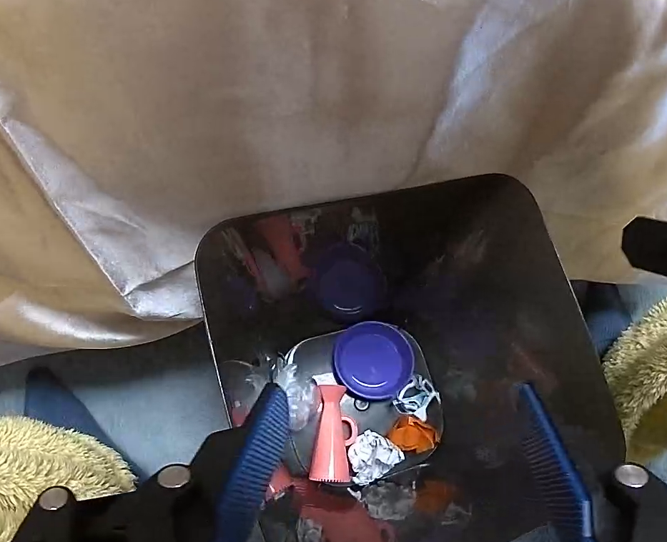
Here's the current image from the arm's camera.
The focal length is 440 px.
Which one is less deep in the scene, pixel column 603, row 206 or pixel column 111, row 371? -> Pixel column 603, row 206
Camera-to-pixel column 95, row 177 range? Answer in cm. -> Roughly 15.7cm
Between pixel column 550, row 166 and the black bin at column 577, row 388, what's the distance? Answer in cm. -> Roughly 13.0cm
